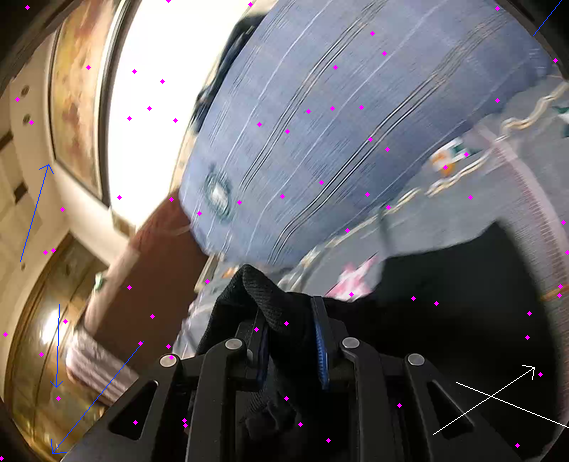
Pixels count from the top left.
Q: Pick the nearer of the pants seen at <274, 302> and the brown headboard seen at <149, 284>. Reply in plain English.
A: The pants is closest.
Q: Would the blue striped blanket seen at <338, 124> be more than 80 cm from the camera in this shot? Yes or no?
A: no
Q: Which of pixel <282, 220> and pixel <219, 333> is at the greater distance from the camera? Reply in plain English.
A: Pixel <282, 220> sits farther back.
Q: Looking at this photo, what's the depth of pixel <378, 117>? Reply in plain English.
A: 29.4 cm.
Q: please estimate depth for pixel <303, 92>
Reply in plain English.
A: Close to 33.1 cm.
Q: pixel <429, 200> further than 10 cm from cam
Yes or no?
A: yes
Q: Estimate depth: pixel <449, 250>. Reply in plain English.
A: Roughly 16.9 cm from the viewpoint.
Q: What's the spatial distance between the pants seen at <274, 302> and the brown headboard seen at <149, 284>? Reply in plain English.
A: The distance is about 76.3 cm.
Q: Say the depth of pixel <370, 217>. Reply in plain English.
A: Approximately 38.6 cm.
